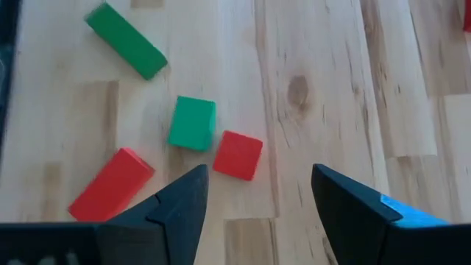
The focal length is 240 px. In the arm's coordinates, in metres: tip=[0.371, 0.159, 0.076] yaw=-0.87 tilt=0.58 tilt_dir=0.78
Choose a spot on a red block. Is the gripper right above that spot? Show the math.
Red block: pixel (239, 150)
Spot straight below the gripper: (258, 179)
Gap right in the image ~ -0.014 m
Gap up in the image ~ 0.019 m
Image right, in the arm's axes = (cos(yaw), sin(yaw)) = (cos(-0.87), sin(-0.87)) = (0.645, -0.764)
Image up, in the arm's axes = (-sin(yaw), cos(yaw)) = (0.764, 0.645)
Move = gap right * image right + gap up * image up = -0.014 * (0.645, -0.764) + 0.019 * (0.764, 0.645) = (0.005, 0.023) m
Target = tip + move = (0.371, 0.159) + (0.005, 0.023) = (0.376, 0.182) m
Length of the move = sqrt(0.005**2 + 0.023**2) = 0.024 m
Lined up (within 0.02 m)? 0.024 >= 0.02, so no
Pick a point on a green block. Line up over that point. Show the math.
Green block: pixel (113, 29)
Spot straight below the gripper: (258, 179)
Gap right in the image ~ -0.122 m
Gap up in the image ~ 0.124 m
Image right, in the arm's axes = (cos(yaw), sin(yaw)) = (cos(-0.87), sin(-0.87)) = (0.645, -0.764)
Image up, in the arm's axes = (-sin(yaw), cos(yaw)) = (0.764, 0.645)
Move = gap right * image right + gap up * image up = -0.122 * (0.645, -0.764) + 0.124 * (0.764, 0.645) = (0.016, 0.173) m
Target = tip + move = (0.371, 0.159) + (0.016, 0.173) = (0.387, 0.332) m
Length of the move = sqrt(0.016**2 + 0.173**2) = 0.174 m
Already lined up (within 0.02 m)? 0.174 >= 0.02, so no
